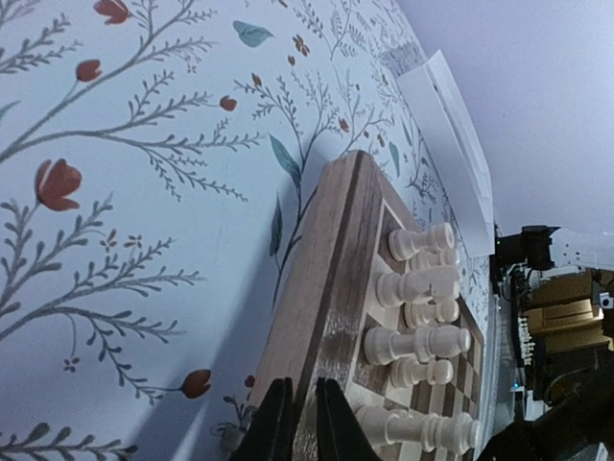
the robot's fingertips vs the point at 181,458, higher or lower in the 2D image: Higher.
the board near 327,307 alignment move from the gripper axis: 0.8 centimetres right, then 1.1 centimetres up.
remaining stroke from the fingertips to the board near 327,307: 2.9 centimetres.
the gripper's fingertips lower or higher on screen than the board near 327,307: Lower.
